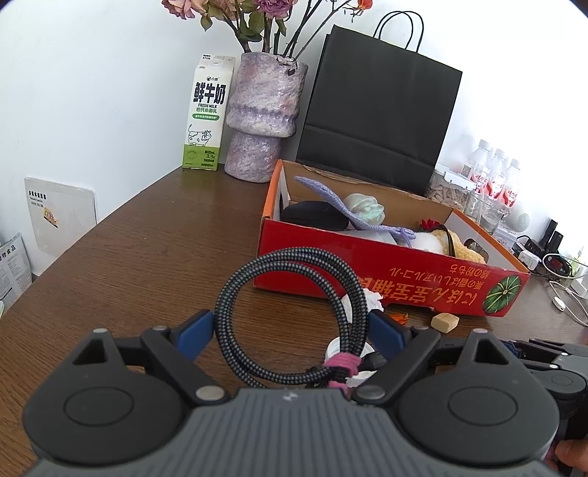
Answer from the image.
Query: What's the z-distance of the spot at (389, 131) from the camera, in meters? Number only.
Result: 0.435
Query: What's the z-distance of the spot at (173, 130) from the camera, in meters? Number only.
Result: 0.562
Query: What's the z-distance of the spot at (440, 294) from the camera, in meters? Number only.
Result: 0.248
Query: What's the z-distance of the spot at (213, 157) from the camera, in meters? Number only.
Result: 0.503
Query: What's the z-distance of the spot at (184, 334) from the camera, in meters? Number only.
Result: 0.106
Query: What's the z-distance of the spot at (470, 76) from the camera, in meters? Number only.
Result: 0.438
